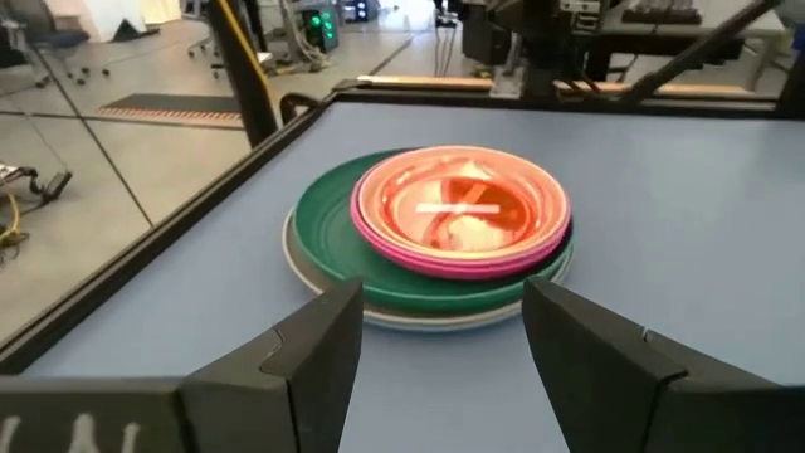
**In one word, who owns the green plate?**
Unknown

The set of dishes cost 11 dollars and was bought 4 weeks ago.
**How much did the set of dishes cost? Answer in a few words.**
11 dollars

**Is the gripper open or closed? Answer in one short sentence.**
The gripper is open.

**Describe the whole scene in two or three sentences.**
A stack of round dishes in pale, green, pink and orange-red sits on a grey-blue tabletop with a dark raised edge. Two dark gripper fingers reach in from the bottom of the view. Behind the table is a room with a light floor, office chairs, cables and equipment.

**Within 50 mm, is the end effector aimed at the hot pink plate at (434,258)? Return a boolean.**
False

